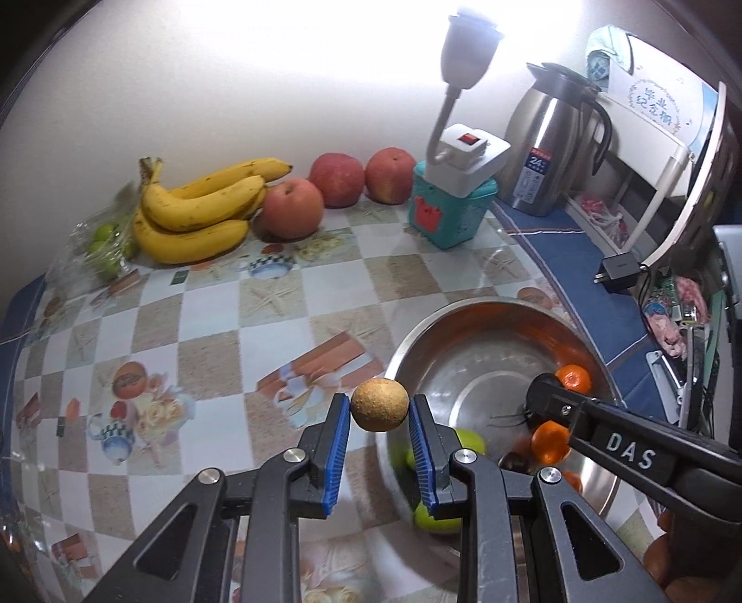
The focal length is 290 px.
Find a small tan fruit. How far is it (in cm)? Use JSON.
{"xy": [380, 404], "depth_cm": 11.2}
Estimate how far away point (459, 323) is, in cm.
23.9
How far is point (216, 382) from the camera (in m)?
0.210
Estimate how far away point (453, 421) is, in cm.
21.3
